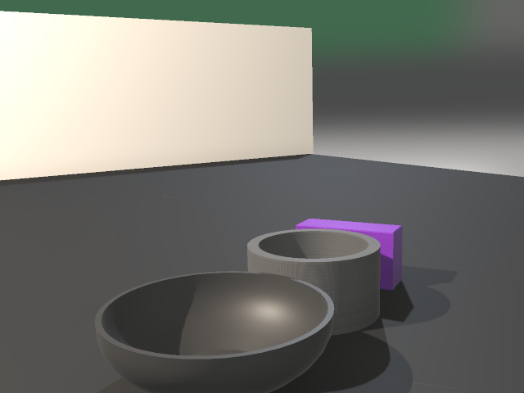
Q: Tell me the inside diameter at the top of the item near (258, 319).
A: 11.7 centimeters
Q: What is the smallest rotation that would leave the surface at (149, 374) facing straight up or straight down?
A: 78°
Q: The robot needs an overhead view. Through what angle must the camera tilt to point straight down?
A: 80°
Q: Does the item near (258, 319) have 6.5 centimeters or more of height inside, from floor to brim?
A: no
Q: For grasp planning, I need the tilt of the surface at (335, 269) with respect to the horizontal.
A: 90°
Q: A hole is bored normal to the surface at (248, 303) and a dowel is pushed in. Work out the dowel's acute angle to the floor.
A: 34°
